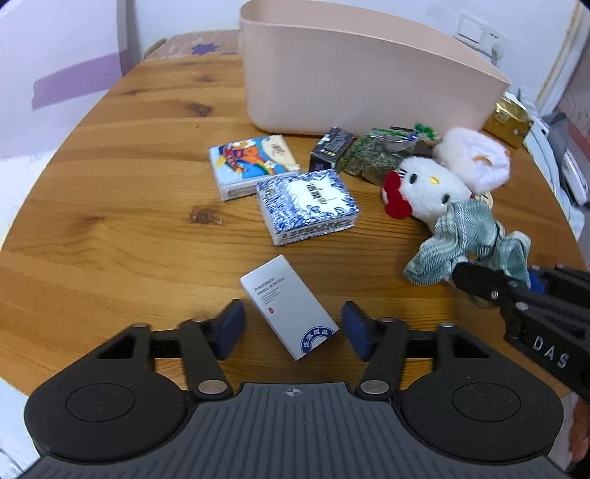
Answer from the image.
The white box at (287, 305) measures 3.2 centimetres across.
